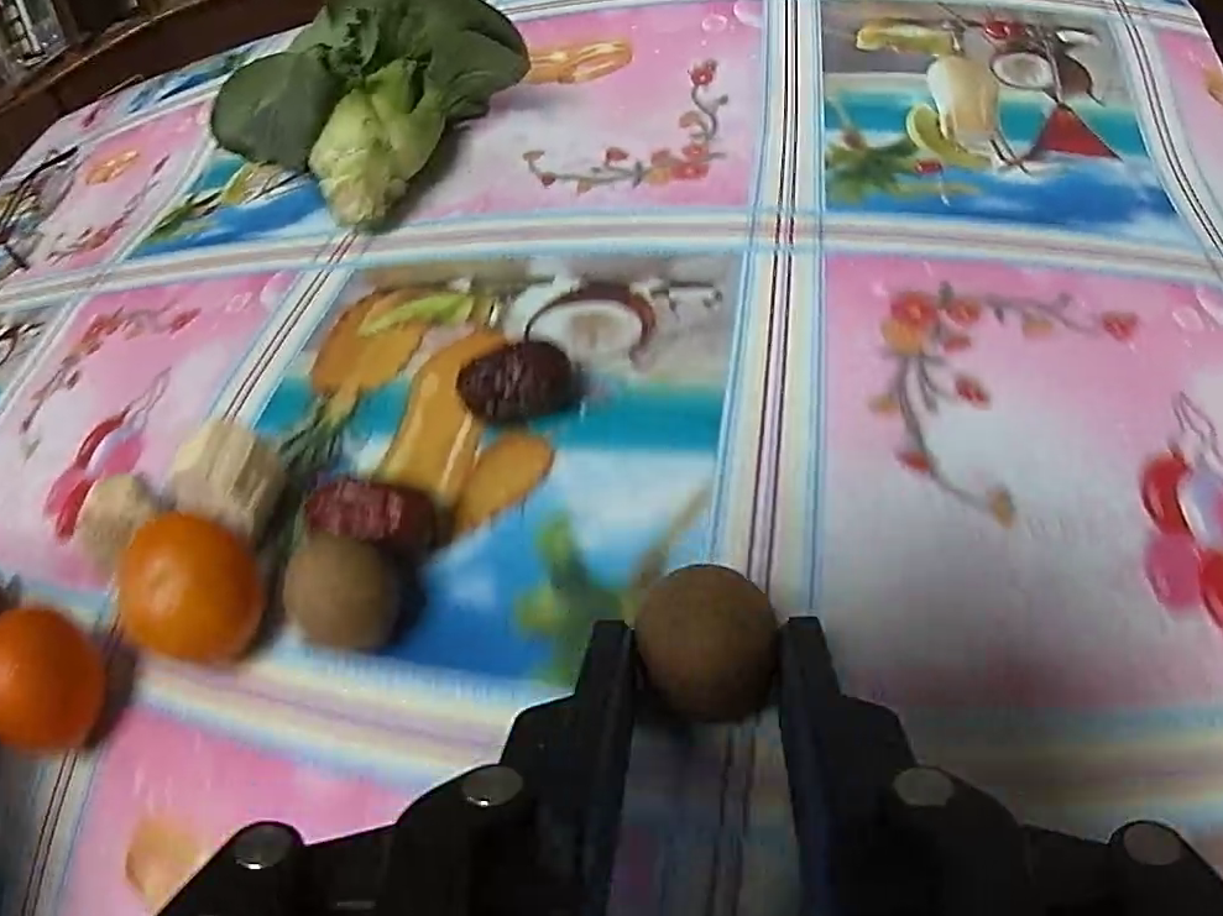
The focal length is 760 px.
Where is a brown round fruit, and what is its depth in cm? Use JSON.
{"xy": [710, 644], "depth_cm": 10.4}
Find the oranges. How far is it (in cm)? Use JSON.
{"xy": [191, 586], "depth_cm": 11.1}
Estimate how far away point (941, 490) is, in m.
0.14
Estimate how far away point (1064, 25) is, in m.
0.23
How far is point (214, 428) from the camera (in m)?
0.13
